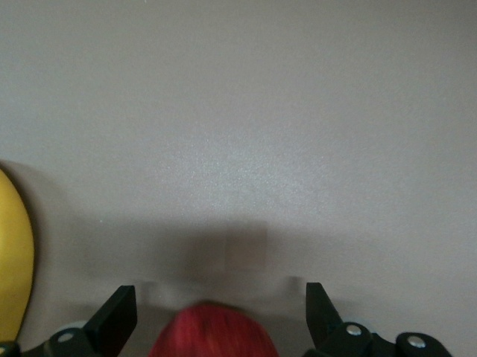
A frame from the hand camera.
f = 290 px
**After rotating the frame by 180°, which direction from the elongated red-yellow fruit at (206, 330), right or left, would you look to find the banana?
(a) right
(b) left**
a

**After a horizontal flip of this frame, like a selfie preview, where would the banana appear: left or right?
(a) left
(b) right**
b

